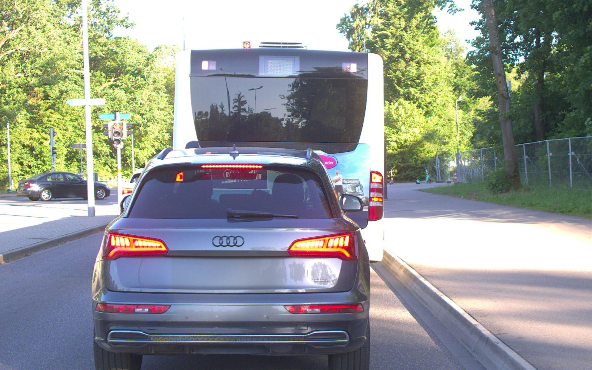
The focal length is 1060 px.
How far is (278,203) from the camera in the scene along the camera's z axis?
6628 millimetres

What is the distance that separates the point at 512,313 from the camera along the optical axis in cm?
963

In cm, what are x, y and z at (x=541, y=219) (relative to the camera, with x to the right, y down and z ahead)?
(552, 86, 2352)

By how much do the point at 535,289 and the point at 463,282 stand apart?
1154mm

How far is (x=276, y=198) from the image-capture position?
6778 millimetres

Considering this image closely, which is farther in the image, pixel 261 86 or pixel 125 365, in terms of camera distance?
pixel 261 86

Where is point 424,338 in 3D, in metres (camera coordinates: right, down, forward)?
(1.15, 1.38, 9.36)

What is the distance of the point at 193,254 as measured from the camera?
6565 mm

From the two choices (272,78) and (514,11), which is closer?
(272,78)

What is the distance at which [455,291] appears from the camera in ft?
37.1

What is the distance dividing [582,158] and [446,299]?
1220 inches

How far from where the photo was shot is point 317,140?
40.5 feet

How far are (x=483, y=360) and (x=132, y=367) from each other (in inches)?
113

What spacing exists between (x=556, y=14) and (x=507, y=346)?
3699cm

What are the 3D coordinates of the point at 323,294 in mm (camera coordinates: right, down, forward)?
(182, 699, 6572)

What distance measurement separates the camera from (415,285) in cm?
1335

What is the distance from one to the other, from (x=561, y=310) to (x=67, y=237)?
525 inches

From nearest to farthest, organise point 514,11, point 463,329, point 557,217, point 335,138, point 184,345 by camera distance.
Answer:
point 184,345 → point 463,329 → point 335,138 → point 557,217 → point 514,11

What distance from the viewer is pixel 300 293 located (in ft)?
21.6

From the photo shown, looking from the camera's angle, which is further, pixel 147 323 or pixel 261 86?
pixel 261 86

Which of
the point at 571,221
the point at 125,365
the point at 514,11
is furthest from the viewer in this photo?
the point at 514,11

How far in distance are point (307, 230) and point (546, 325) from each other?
322 centimetres

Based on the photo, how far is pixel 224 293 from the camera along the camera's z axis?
6.57m
